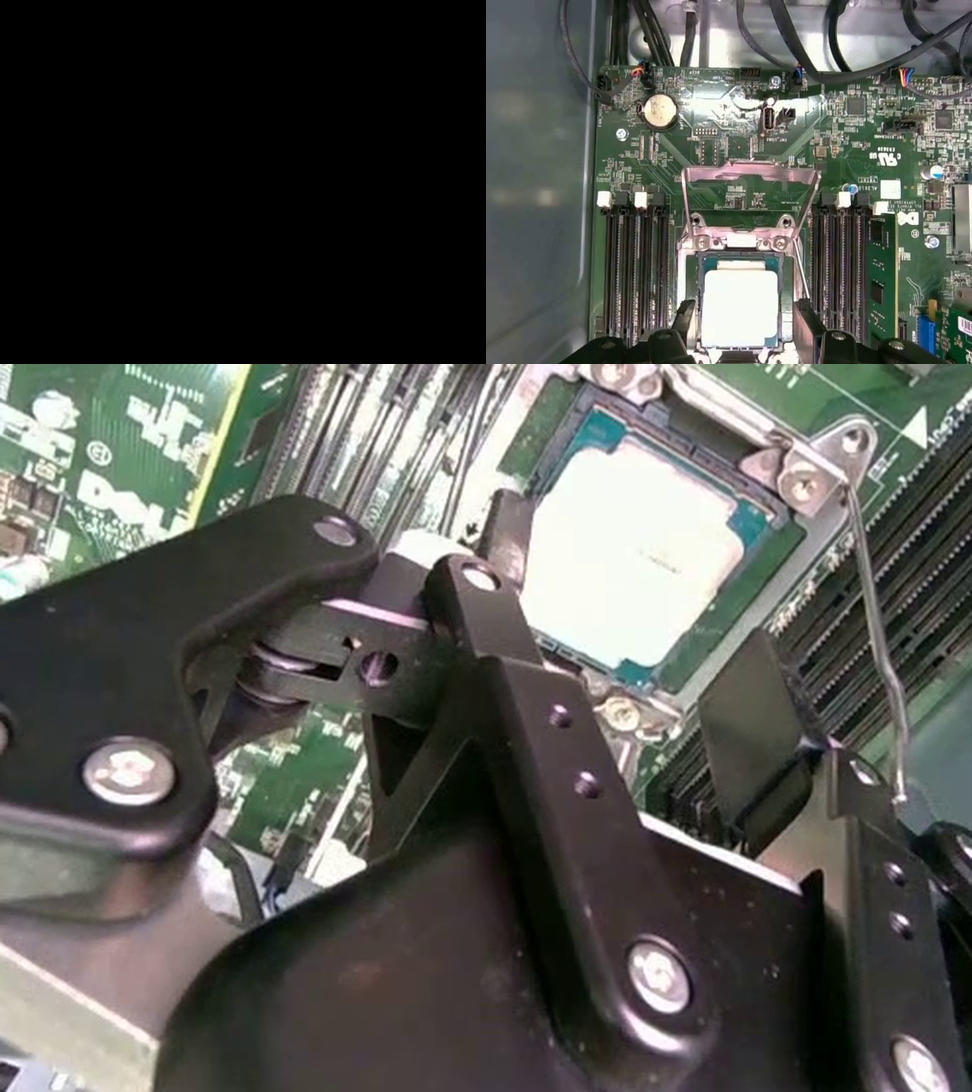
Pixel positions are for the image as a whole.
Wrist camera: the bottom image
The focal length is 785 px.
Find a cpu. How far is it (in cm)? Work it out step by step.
Pixel: (644, 562)
Opposite edges: (564, 650), (694, 446)
Size in pixels = √((694 - 564)² + (650 - 446)²) = 242 px
Actual size ≈ 5.4 cm
Distance = focal length × actual size / size in pixels = 785 × 5.4 / 242 = 17.5 cm
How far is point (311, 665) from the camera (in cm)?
10.1
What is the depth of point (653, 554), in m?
0.169
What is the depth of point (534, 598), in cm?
17.6
